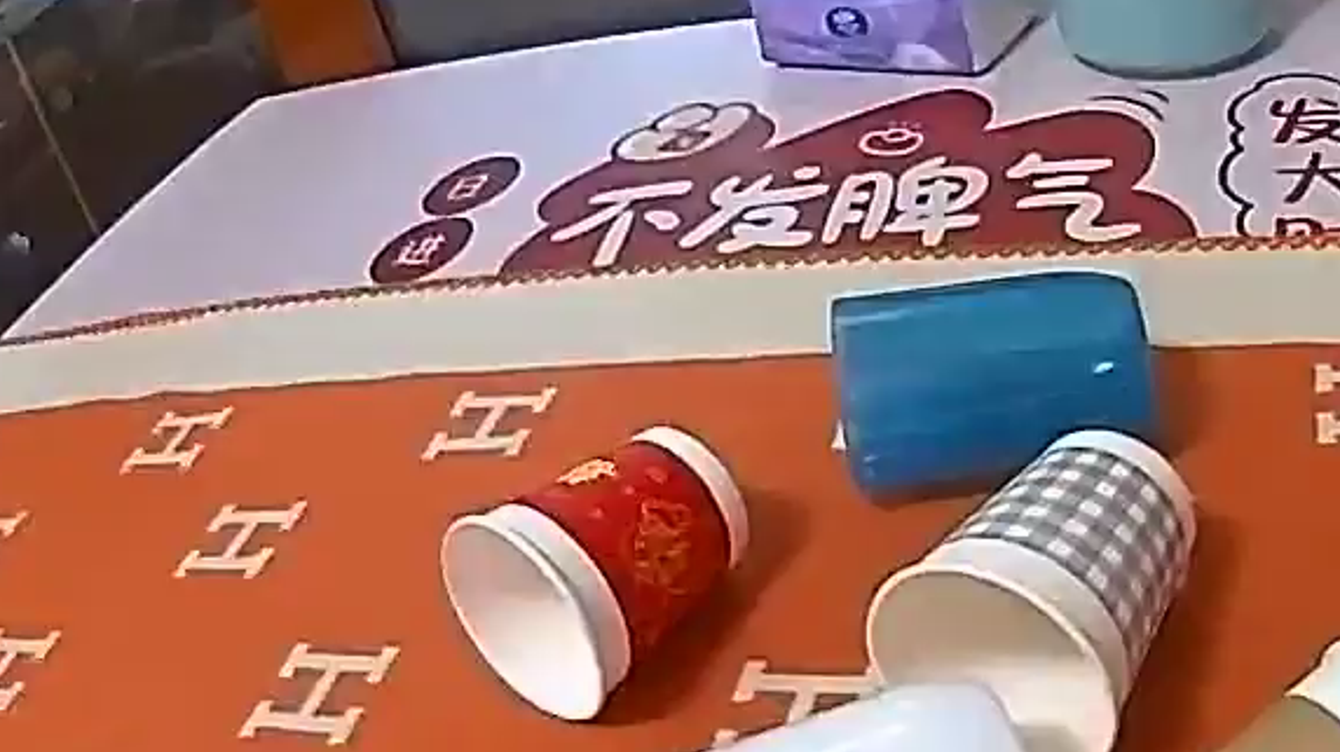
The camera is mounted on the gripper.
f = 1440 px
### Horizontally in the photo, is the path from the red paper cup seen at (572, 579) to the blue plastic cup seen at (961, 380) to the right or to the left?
Right

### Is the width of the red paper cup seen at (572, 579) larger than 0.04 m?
Yes

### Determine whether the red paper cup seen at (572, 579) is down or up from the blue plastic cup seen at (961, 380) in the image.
Down

